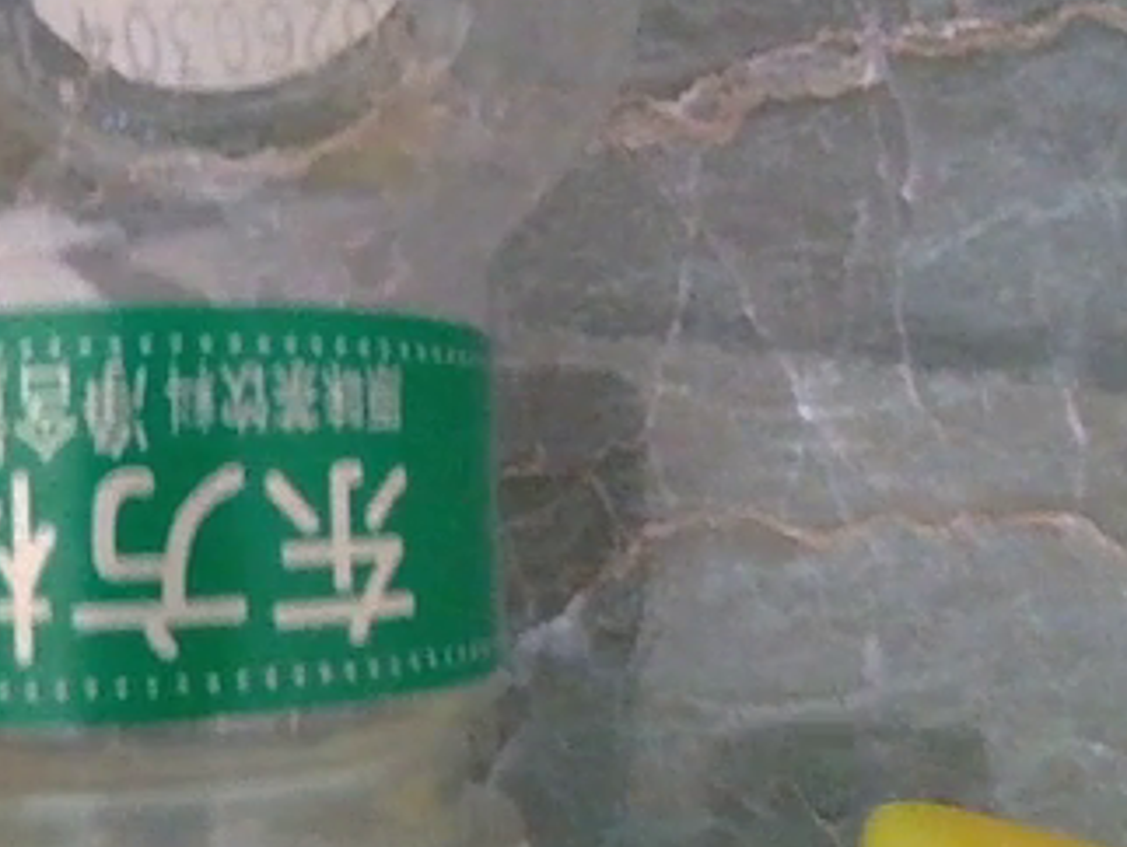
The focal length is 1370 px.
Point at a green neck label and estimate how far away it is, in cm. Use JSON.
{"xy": [159, 512], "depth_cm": 6.2}
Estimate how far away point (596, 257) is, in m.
0.110
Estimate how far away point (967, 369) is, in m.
0.107
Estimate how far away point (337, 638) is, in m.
0.064
